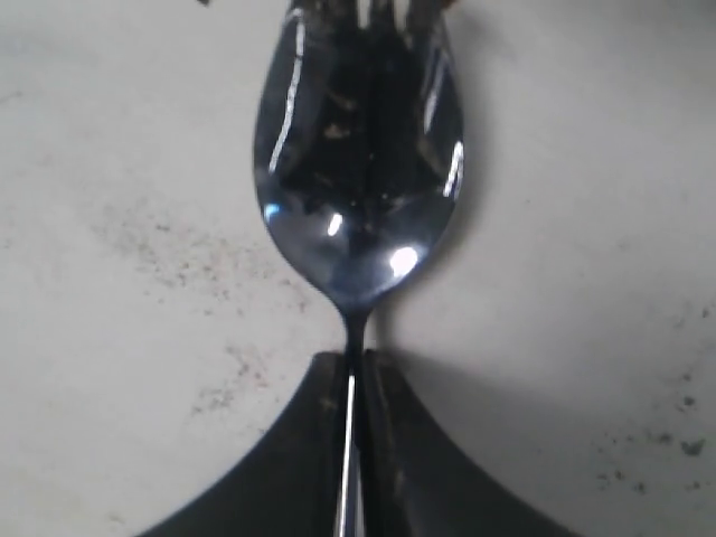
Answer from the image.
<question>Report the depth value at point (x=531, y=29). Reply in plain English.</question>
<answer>Around 10 centimeters.</answer>
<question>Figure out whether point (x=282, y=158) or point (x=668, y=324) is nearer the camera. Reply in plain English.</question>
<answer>That's point (x=282, y=158).</answer>
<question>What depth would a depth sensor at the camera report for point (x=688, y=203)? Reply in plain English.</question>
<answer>Looks like 11 centimeters.</answer>
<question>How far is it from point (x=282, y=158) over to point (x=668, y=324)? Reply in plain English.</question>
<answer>~9 centimeters</answer>
